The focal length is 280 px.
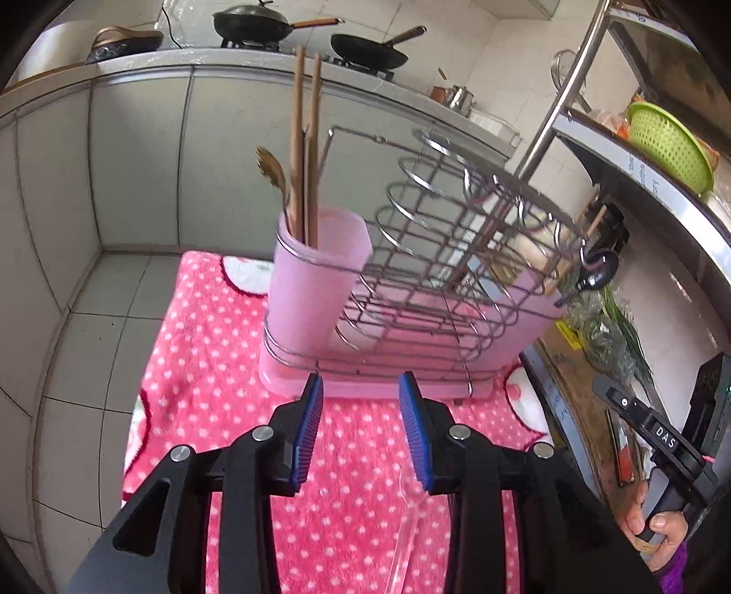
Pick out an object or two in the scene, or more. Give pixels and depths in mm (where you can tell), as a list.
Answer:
- pink dotted cloth [205,365]: 242 mm
- clear plastic spoon [405,535]
- pink utensil cup [315,273]: 163 mm
- green basket [667,146]
- wire dish rack [457,228]

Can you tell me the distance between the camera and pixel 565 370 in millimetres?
409

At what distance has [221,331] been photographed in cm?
27.3

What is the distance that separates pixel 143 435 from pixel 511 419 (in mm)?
426

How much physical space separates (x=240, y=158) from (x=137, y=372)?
0.719 metres

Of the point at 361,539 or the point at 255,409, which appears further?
the point at 255,409

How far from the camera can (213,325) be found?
0.273m

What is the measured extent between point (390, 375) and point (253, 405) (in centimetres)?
13.5

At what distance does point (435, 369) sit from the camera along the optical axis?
28.3cm

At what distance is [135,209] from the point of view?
0.719m

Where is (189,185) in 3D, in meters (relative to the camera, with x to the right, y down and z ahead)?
(-0.577, -0.413, 0.741)

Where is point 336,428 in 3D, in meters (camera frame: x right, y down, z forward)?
(-0.026, 0.115, 0.255)

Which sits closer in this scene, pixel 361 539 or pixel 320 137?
pixel 361 539

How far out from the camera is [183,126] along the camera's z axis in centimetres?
58.8

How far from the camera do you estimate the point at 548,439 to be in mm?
310

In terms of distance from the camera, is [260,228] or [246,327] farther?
[260,228]

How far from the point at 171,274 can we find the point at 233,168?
1.504 feet

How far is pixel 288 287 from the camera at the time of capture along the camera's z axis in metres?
0.176
